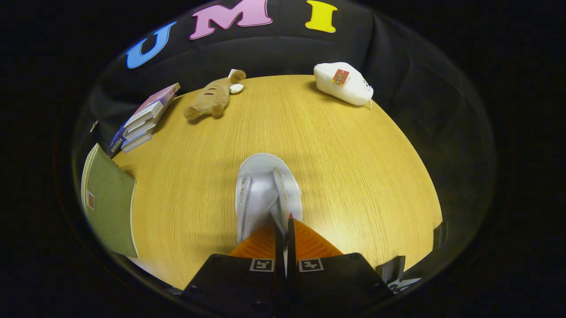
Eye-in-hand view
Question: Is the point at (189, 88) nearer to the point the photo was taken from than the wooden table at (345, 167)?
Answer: no

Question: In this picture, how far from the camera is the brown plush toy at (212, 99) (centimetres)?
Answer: around 30.2 cm

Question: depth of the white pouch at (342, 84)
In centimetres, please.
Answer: around 27.6 cm

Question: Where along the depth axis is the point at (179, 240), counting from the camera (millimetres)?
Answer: around 166 mm

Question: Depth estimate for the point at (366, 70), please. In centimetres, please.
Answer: around 52.8 cm

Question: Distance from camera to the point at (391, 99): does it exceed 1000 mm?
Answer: no

